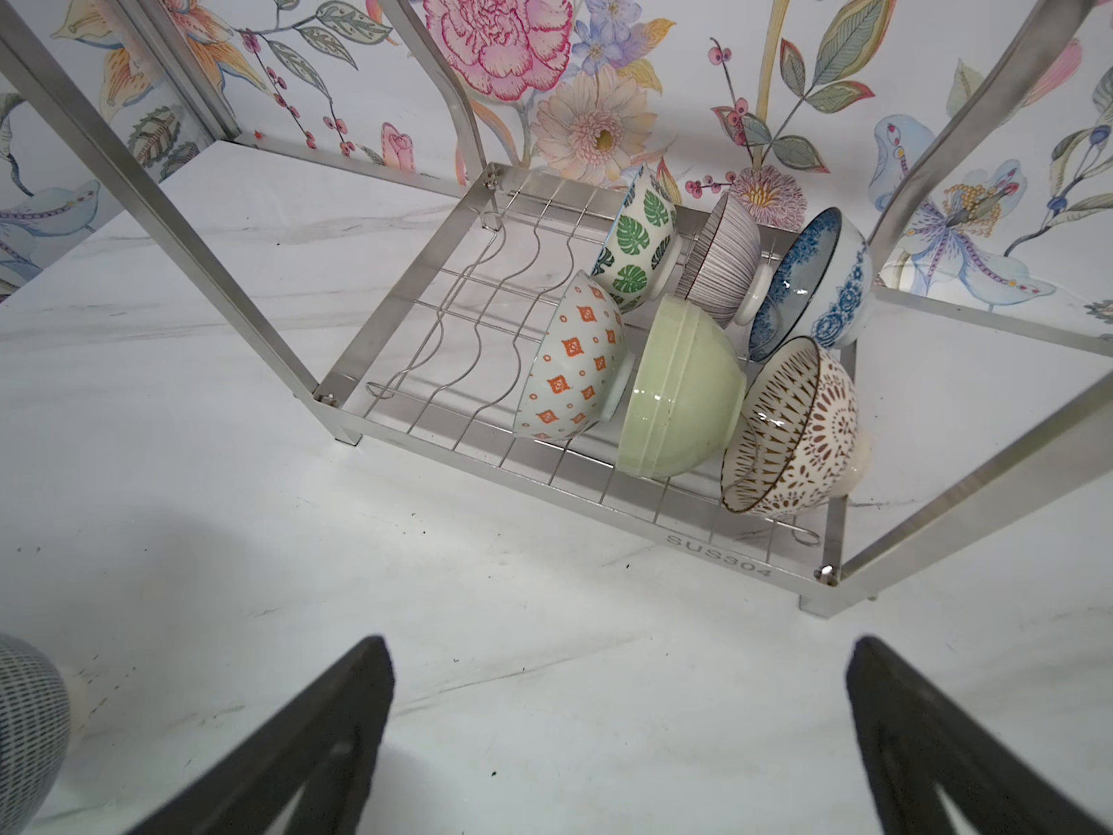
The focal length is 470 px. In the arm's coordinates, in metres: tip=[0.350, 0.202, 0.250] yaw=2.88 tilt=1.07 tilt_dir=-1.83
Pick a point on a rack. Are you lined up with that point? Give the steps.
Rack: pixel (421, 380)
Going straight down, the gripper lands at: (612, 711)
Gap right in the picture: about -0.169 m
Gap up in the picture: about 0.238 m
Picture right, in the arm's axes = (cos(yaw), sin(yaw)) = (cos(2.88), sin(2.88)) = (-0.966, 0.259)
Picture up, in the arm's axes = (-sin(yaw), cos(yaw)) = (-0.259, -0.966)
Move = gap right * picture right + gap up * picture up = -0.169 * (-0.966, 0.259) + 0.238 * (-0.259, -0.966) = (0.102, -0.274) m
Goal = tip + move = (0.350, 0.202) + (0.102, -0.274) = (0.452, -0.072) m
Length of the move = sqrt(0.102^2 + (-0.274)^2) = 0.292 m
Lined up (within 0.02 m)? 0.292 >= 0.02, so no
